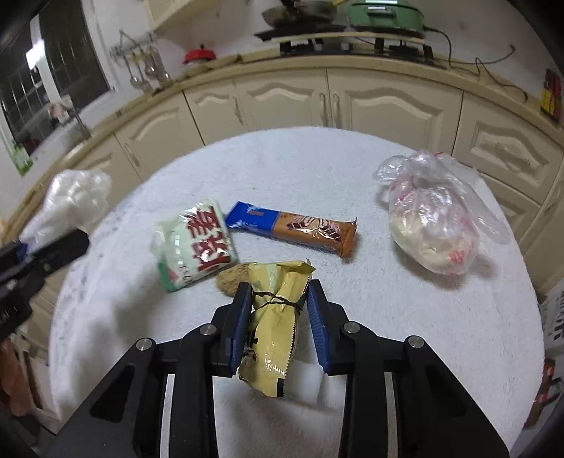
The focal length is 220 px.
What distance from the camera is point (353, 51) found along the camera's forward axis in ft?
1.522

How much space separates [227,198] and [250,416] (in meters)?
0.195

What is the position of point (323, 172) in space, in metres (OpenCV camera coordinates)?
(0.049, -0.061, 0.216)

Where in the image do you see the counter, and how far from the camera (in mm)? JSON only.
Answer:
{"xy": [300, 165], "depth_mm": 233}

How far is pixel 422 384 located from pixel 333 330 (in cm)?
4.1

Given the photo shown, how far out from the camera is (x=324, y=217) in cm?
17.6

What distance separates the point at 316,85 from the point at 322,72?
52mm

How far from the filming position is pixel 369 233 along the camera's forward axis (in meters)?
0.156

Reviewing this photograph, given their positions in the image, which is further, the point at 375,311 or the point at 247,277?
the point at 247,277

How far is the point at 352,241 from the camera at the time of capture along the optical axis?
0.142 metres

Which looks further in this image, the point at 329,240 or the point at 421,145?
the point at 421,145

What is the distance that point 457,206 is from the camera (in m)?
0.102

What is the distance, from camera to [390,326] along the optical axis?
108 mm

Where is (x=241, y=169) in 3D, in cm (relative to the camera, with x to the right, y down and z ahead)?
(-4.2, -7.5, 25.4)

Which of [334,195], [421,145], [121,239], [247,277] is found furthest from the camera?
[421,145]

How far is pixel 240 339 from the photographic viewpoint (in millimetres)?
79

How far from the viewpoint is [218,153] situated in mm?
299

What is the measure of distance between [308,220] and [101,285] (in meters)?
0.230
